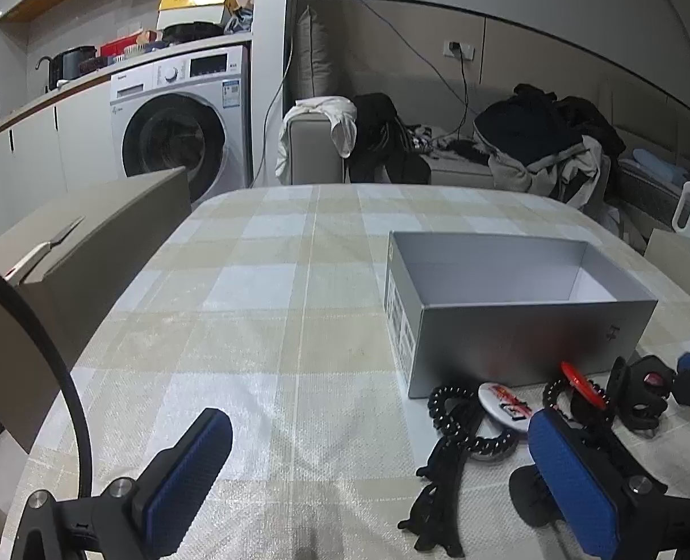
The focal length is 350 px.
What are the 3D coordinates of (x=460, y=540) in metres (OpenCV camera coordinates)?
(0.049, 0.115, 0.116)

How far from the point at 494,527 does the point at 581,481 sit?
0.087 metres

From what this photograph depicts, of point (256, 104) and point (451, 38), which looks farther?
point (451, 38)

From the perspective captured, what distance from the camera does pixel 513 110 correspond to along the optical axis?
1.230m

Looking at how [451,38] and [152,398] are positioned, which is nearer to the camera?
[152,398]

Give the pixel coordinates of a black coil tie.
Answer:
(450, 409)

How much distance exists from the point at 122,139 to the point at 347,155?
3.096 feet

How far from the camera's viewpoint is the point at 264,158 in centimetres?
134.0

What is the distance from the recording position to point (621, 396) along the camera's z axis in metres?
0.154

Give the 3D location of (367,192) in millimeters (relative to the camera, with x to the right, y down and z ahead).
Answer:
(36, -146, 566)

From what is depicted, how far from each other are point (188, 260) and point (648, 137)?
2.775 meters

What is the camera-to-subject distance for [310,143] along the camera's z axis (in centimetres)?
109.7

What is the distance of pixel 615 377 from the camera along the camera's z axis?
0.159 metres

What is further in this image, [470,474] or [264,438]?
[264,438]

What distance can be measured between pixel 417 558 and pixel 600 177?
1625mm

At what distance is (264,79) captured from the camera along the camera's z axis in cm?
117.4

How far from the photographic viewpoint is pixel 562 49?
149.7 cm

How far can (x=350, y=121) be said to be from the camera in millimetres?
1097

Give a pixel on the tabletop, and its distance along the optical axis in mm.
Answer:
(288, 323), 260 mm
